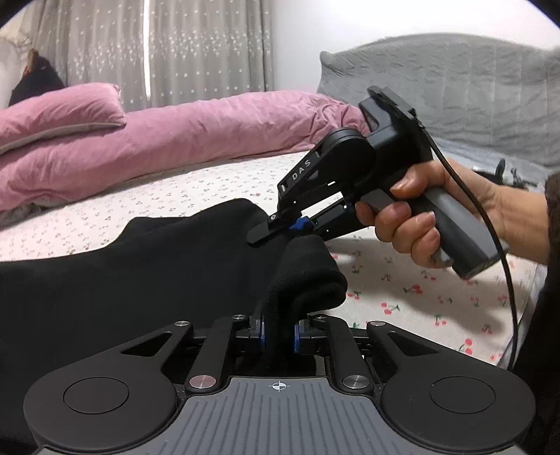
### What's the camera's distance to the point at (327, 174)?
about 19.1 centimetres

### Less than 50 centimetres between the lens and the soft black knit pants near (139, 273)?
yep

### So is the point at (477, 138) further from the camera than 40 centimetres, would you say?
yep

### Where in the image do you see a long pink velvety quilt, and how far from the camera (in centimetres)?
(192, 139), 62.9 centimetres

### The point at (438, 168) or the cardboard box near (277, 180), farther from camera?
not in this picture

